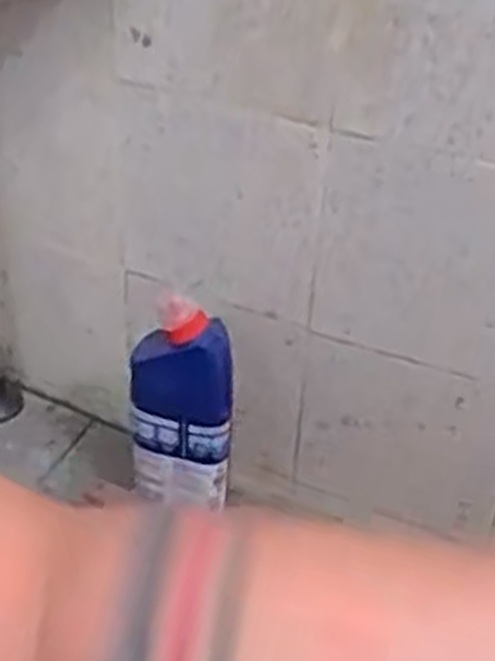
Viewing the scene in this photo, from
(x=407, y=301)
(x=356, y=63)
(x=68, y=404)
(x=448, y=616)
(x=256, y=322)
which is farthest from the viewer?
(x=68, y=404)

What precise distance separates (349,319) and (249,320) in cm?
11.0

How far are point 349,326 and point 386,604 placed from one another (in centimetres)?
61.2

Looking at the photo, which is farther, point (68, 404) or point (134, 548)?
point (68, 404)

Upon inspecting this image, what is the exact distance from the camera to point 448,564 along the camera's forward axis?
0.34 meters

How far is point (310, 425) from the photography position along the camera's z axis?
40.92 inches

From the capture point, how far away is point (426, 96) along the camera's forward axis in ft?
2.63

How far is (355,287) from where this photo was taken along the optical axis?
3.006 feet

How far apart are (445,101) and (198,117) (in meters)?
0.22

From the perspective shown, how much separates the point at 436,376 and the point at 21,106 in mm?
469

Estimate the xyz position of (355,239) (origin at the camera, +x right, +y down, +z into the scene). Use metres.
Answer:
(0.091, -0.077, 0.892)

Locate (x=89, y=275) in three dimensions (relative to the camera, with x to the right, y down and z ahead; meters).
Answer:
(-0.163, -0.056, 1.061)

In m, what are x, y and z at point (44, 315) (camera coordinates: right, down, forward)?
(-0.223, -0.016, 1.130)

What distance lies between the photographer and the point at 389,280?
89.7cm

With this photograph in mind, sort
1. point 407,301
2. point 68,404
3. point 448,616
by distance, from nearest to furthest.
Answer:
point 448,616
point 407,301
point 68,404

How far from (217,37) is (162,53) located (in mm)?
55

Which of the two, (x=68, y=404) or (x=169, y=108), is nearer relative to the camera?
(x=169, y=108)

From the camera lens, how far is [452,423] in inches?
37.14

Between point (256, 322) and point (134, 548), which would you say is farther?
point (256, 322)

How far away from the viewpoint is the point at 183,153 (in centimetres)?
93.6

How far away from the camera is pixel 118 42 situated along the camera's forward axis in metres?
0.90

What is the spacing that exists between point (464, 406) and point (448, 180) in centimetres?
21.4

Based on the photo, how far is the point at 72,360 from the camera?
115.1 centimetres
